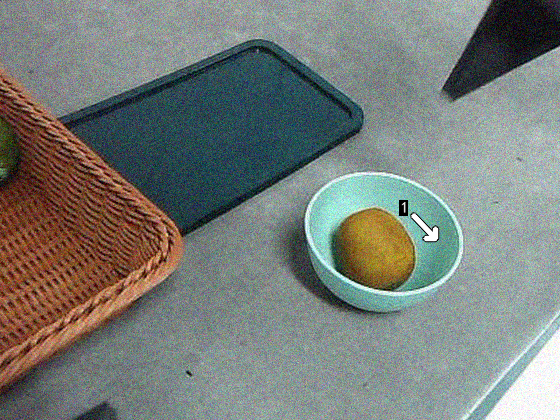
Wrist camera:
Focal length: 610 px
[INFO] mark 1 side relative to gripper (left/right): Right.
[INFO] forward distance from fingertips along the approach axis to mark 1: 14.2 inches.
